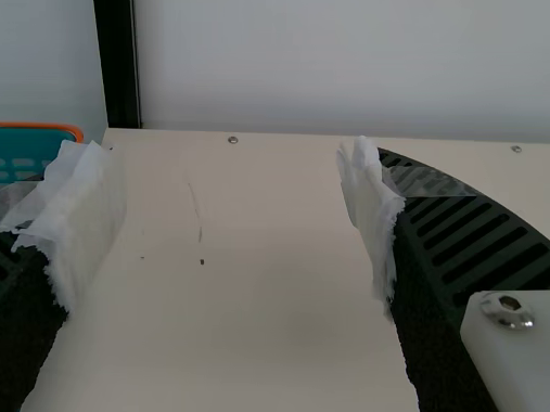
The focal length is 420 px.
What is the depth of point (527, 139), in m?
0.705
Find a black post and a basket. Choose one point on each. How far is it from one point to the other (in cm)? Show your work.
Black post: pixel (113, 13), depth ≈ 49.1 cm
Basket: pixel (15, 147), depth ≈ 48.9 cm
Difference in the image plane ≈ 19.4 cm
Depth difference = 49.1 − 48.9 = 0.2 cm
Total distance = √(difference in the image plane² + depth difference²) = √(19.4² + 0.2²) = 19.4 cm
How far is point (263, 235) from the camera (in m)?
0.465
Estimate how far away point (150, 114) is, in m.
0.623
